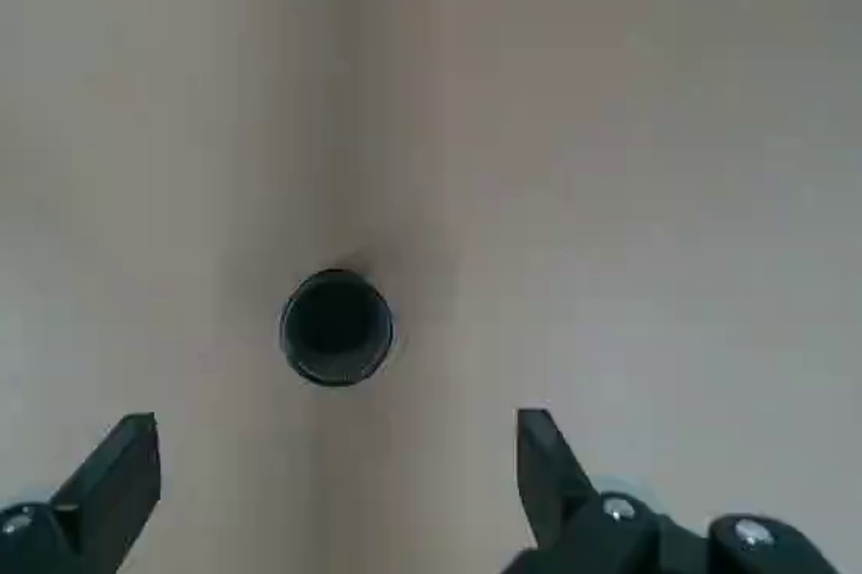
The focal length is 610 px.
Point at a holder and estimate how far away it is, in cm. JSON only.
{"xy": [337, 324], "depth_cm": 55.5}
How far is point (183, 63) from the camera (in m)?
0.58
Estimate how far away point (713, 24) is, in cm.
61.0
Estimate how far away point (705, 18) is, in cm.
61.0
